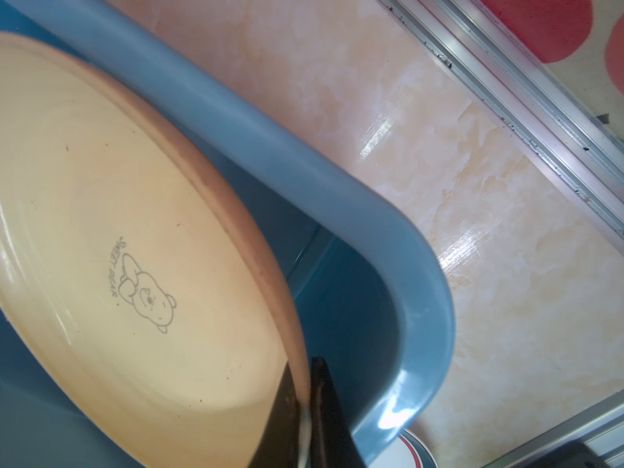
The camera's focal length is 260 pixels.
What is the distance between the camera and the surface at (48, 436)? 0.159 m.
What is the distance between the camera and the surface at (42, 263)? 0.144 m.
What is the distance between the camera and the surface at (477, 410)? 0.297 m.
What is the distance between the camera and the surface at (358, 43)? 0.213 m.
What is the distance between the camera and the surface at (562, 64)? 0.205 m.
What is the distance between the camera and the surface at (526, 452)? 0.308 m.
